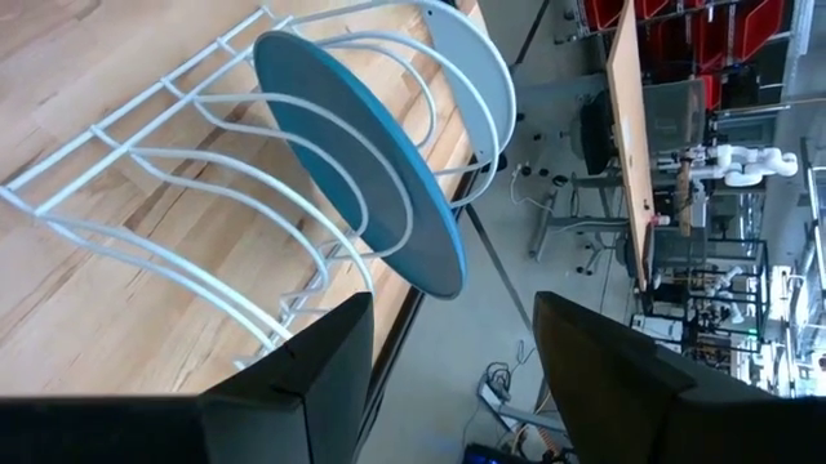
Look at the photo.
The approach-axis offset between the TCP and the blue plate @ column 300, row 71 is 209 millimeters.
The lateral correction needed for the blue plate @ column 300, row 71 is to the left.
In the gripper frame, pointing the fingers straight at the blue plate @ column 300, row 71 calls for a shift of 91 millimeters left and 60 millimeters up.
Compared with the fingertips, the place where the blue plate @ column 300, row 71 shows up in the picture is higher.
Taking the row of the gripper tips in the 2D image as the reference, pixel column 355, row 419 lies below it.
